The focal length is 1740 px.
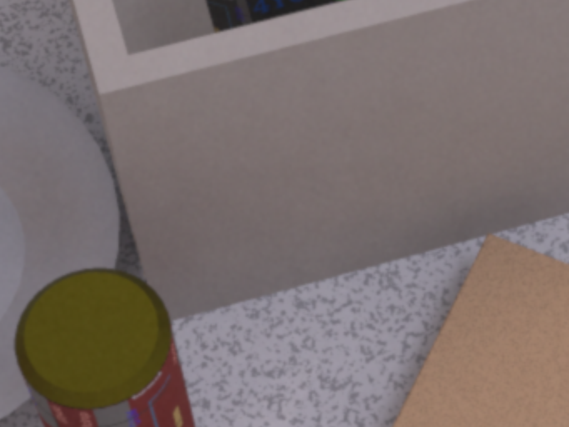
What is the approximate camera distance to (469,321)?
691mm

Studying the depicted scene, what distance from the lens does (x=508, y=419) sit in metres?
0.668

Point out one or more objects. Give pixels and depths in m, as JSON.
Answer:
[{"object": "can", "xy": [114, 401], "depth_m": 0.573}]

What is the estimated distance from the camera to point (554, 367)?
0.679m

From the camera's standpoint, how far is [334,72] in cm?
61.5

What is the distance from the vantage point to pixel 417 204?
70.9 cm
